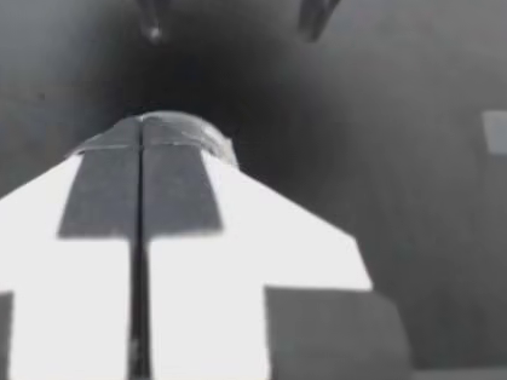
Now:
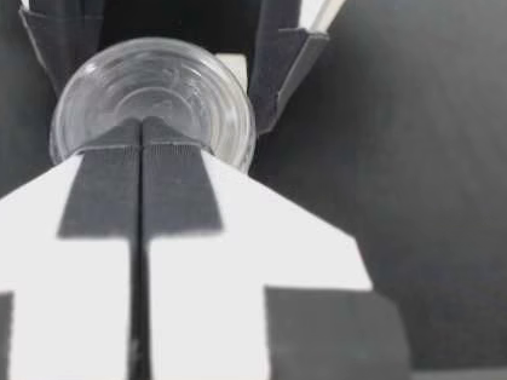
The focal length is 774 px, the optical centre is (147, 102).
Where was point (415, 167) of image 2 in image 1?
[366, 232]
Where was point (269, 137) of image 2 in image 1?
hidden
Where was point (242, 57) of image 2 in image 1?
[232, 141]
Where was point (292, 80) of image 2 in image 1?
moved
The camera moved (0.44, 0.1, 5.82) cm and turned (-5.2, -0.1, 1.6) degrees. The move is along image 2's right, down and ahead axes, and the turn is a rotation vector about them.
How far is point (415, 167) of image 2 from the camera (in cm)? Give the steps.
In image 1: (366, 232)
Lens distortion: small
Corrected for the turn = (366, 232) rotated by (5.2, 0.1, -1.6) degrees = (368, 155)
Disparity in x = 368 − 415 = -47 px
Pixels from centre = 368 − 147 = 221 px
Depth = (focal length × move right − pixels from centre × move ahead) ÷ disparity = (774 × 0.44 − 221 × 5.82) ÷ (-47) = (340.56 − 1286.22) ÷ (-47) = -945.66 ÷ (-47) = 20.1 cm
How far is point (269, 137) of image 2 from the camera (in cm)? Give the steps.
In image 1: hidden, so can't triangulate
Estimated depth ≈ 20.5 cm
